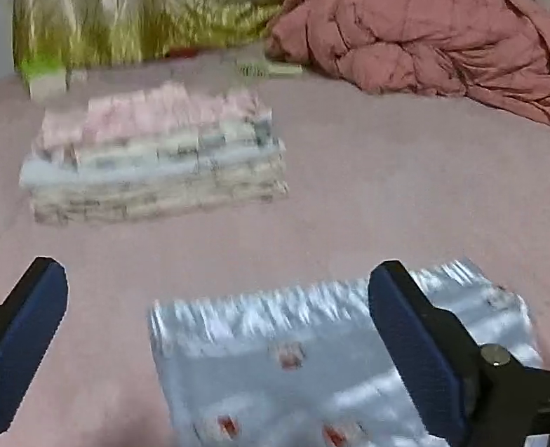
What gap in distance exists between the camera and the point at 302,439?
0.848ft

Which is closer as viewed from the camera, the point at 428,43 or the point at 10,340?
the point at 10,340

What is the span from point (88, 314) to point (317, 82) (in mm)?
818

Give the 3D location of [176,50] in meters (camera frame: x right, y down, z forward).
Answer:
(-0.283, -0.502, 1.160)

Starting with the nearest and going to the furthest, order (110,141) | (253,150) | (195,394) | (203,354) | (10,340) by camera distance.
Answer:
(10,340) → (195,394) → (203,354) → (110,141) → (253,150)

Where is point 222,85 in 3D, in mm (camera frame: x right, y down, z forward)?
(-120, -316, 953)

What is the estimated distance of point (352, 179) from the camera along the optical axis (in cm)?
59.5

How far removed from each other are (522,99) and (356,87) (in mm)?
412

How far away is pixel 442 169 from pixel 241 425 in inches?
19.68

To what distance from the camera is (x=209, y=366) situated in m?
0.310

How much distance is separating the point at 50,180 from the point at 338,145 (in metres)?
0.447

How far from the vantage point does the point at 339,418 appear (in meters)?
0.273

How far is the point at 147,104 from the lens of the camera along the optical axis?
52.1cm

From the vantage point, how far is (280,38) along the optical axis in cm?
101.9

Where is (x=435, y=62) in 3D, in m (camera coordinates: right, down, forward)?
(0.400, -0.370, 0.945)

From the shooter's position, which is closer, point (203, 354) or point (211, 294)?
point (203, 354)

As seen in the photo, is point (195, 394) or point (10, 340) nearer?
point (10, 340)

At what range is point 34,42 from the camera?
3.127 feet

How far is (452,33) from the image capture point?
0.913 m

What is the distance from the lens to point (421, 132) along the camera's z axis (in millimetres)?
749

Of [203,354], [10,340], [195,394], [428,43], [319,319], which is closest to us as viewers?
[10,340]

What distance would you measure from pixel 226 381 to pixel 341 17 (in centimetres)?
88.1

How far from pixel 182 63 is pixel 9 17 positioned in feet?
1.939
